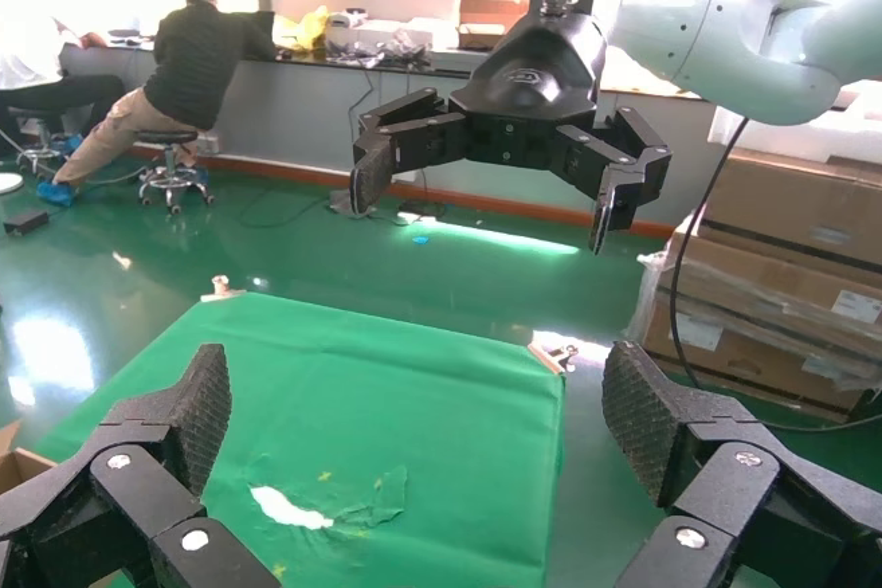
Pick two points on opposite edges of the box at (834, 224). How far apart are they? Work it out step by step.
Real size ~ 28.9 cm
Opposite edges: (823, 270), (850, 166)
Size in the image = sqrt((850 - 823)**2 + (270 - 166)**2) = 107 px
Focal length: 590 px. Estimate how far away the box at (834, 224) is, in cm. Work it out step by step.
Distance = focal length * real size / size in the image = 590 * 28.9 / 107 = 159.4 cm
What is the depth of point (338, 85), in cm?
335.1
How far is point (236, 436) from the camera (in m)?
0.71
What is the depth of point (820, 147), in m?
1.66
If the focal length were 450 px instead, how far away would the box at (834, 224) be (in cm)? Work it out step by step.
Distance = focal length * real size / size in the image = 450 * 28.9 / 107 = 121.5 cm
